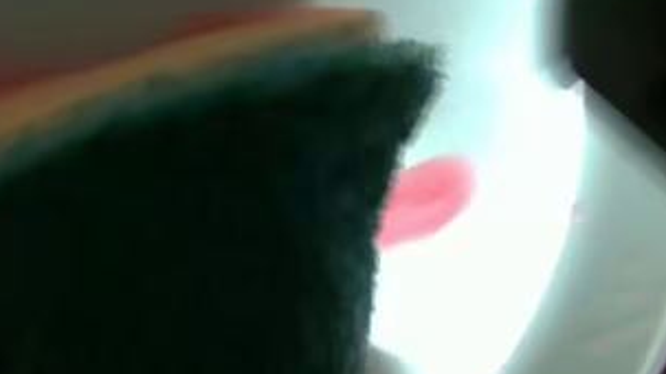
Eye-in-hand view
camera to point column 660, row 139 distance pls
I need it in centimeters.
around 8.9 centimeters
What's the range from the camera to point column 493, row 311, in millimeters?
around 130 millimeters
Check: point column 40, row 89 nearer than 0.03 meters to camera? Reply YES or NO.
NO
